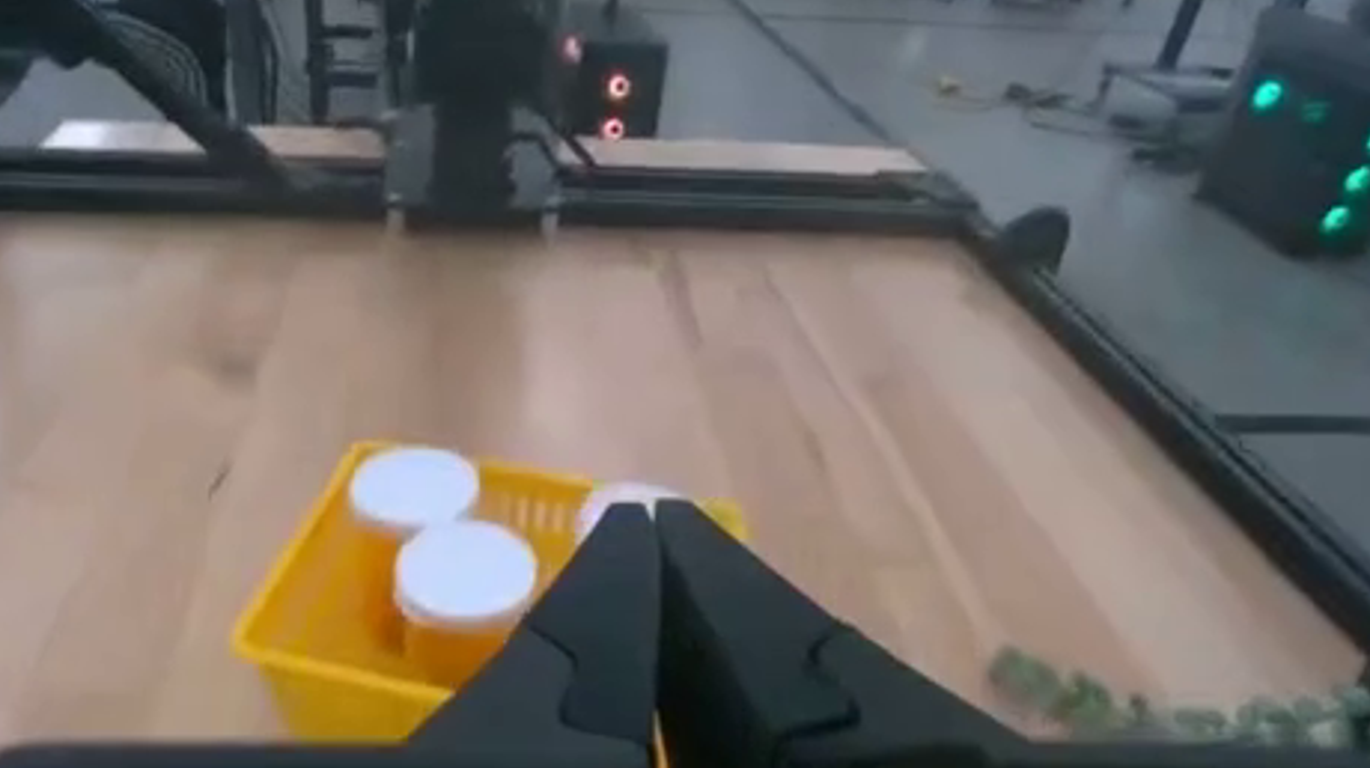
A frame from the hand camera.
If the image were rotated by two quarter turns, would the white cap seen at [469, 564] sit on the left or right? Answer: Right.
Looking at a transparency of this image from the side where it reads correctly, is the basket seen at [355, 698] to the left or right? Answer: Left.
